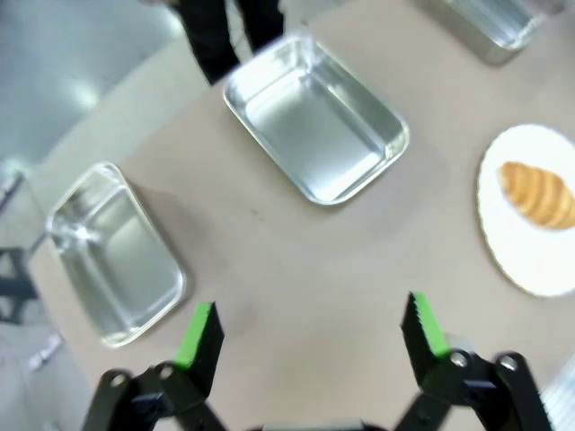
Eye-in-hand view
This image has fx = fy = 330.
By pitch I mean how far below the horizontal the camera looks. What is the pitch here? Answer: About 78°
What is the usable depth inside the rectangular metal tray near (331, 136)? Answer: About 49 millimetres
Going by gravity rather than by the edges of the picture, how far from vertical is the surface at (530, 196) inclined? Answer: About 53°
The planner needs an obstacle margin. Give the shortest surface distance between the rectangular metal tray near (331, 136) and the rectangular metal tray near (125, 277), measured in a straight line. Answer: About 137 millimetres
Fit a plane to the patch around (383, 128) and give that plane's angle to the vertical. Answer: About 13°
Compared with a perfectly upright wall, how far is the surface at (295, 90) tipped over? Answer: About 87°
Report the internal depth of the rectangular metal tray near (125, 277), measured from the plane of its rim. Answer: About 52 millimetres
